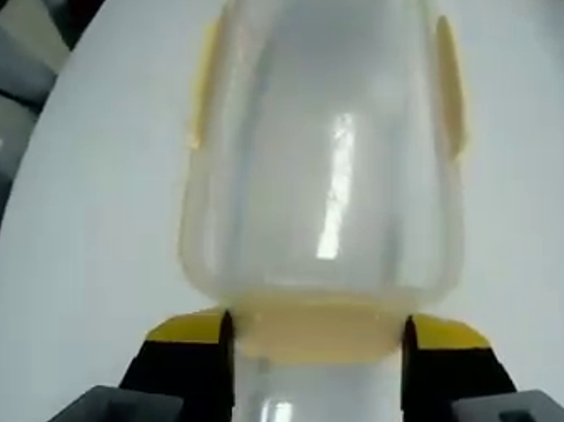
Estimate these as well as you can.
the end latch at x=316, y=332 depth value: 0.118 meters
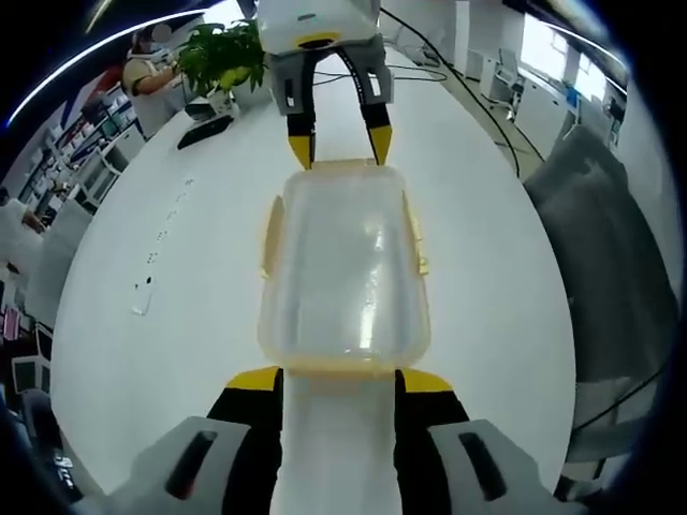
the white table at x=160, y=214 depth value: 0.320 meters
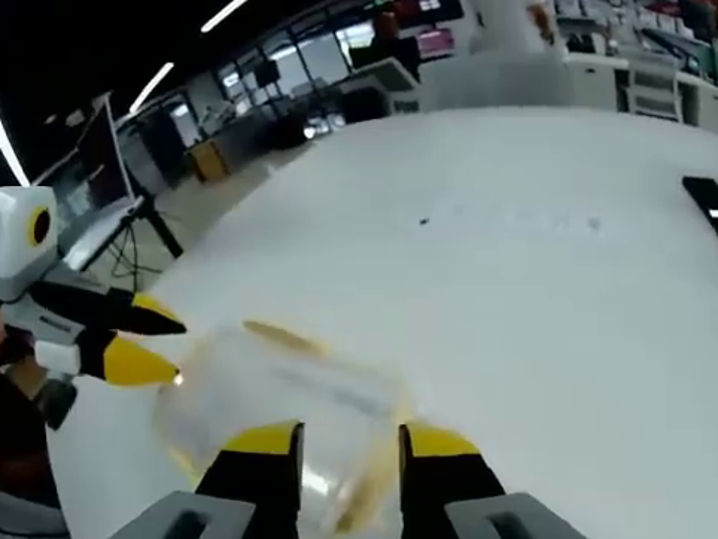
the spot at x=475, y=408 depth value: 0.193 meters
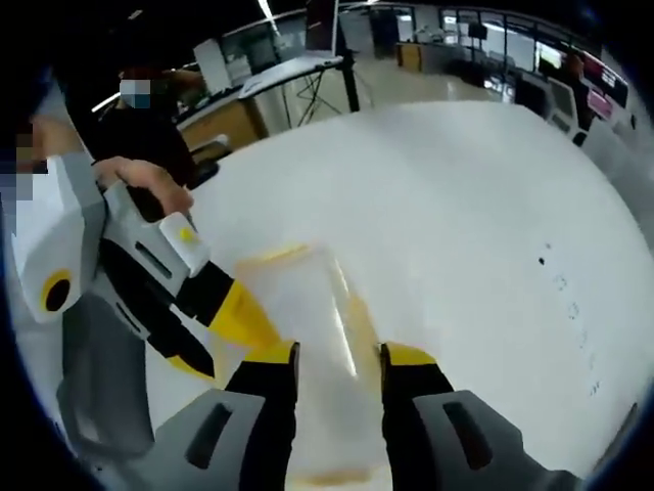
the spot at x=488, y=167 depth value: 0.284 meters
